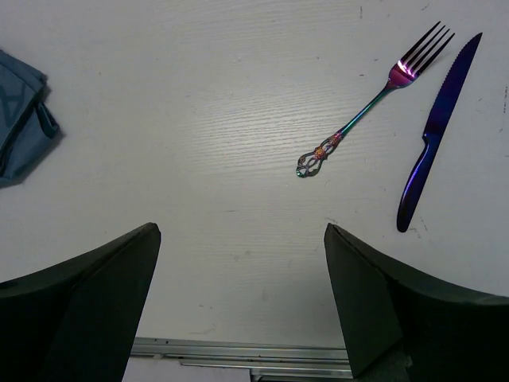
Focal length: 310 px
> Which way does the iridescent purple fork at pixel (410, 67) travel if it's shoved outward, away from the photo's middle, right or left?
right
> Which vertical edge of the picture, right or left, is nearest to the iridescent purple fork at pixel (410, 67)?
right
